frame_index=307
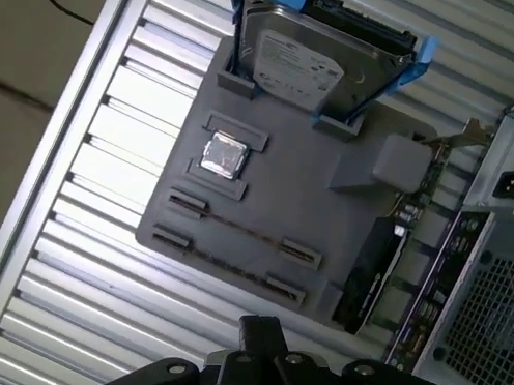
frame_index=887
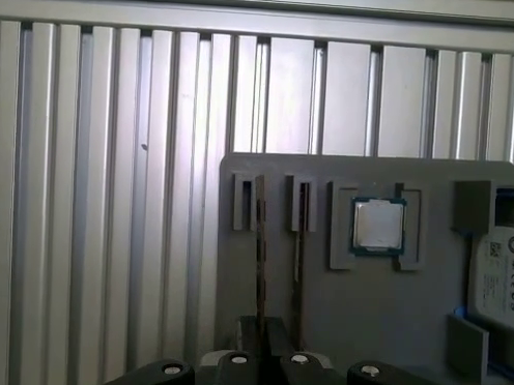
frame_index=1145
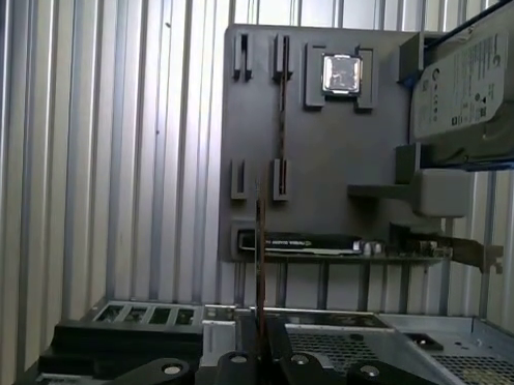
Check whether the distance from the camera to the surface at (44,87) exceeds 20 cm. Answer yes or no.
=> yes
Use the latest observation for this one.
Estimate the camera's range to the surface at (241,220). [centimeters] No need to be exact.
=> It's about 37 cm away.
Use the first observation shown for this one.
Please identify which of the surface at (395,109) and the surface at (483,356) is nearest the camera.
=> the surface at (483,356)
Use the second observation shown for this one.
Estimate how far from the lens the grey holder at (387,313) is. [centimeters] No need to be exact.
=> 28 cm, roughly.
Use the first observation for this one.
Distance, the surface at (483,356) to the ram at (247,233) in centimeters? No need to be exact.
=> They're about 20 cm apart.
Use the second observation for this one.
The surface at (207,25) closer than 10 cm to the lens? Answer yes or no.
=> no
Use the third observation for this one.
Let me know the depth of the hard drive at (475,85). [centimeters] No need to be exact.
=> I'd say 30 cm.
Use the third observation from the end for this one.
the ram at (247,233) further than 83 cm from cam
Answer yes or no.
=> no
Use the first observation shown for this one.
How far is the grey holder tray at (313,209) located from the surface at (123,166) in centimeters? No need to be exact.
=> Approximately 18 cm.
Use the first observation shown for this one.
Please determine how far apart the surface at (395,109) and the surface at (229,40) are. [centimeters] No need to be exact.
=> About 16 cm apart.
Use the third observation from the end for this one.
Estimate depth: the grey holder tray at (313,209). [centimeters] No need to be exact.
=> About 37 cm from the camera.
